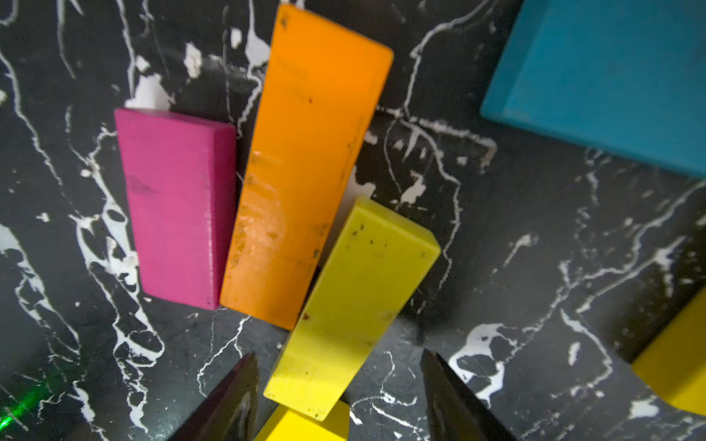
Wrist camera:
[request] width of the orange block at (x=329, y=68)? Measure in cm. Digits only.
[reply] 3
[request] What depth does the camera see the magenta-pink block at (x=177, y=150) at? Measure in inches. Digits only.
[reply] 3
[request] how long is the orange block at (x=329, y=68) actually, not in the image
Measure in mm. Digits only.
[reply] 87
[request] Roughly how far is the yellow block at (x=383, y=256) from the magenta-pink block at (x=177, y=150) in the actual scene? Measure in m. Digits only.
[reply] 0.07
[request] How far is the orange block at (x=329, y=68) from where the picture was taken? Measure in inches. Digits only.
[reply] 2
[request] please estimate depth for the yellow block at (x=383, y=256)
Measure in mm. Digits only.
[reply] 75
